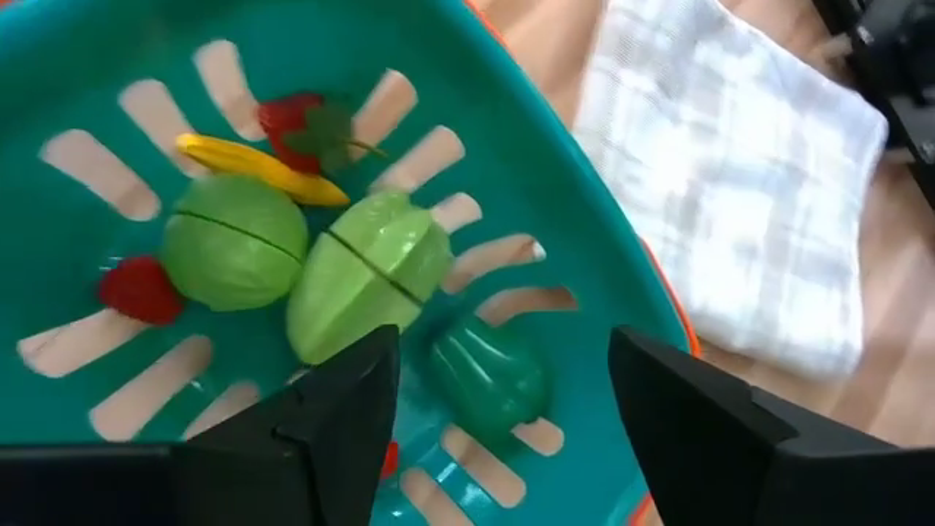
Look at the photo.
Q: Sweeping upward from the bottom border of the picture, would the red ball be reached before the red berry?
A: Yes.
Q: If you tore the picture into two strips with a vertical tear separating the red ball from the red berry, which strip would the red berry be on, the left or right strip?
A: Right.
Q: If someone viewed this photo upside down, would the red ball look lower than the red berry to them?
A: No.
Q: On a mirror-reversed display of this view, which side of the red berry would the red ball show up on, left or right?
A: Right.
